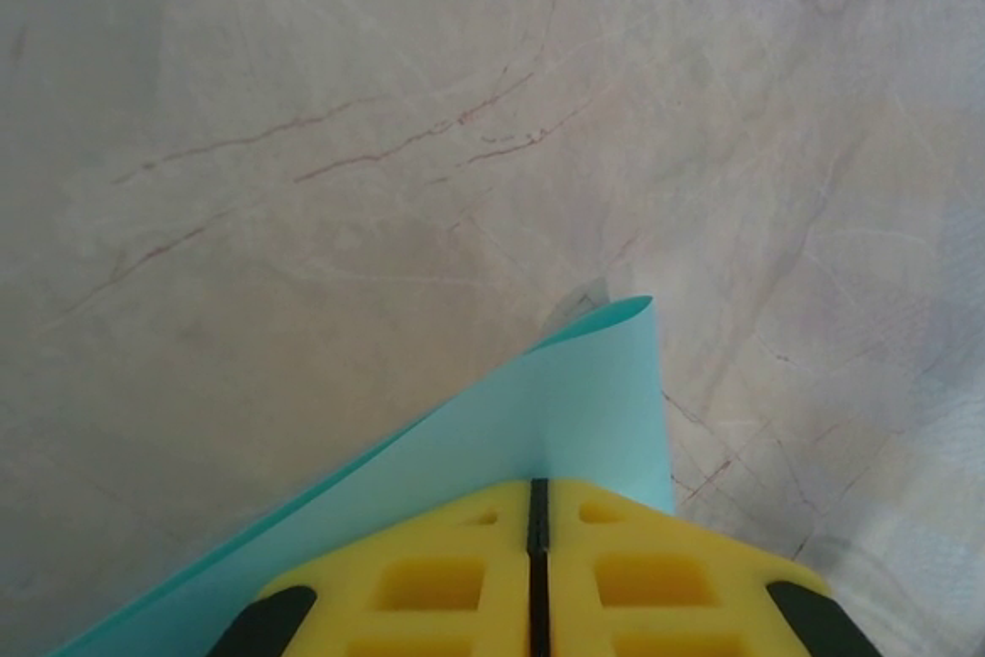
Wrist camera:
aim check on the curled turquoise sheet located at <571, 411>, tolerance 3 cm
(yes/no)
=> yes
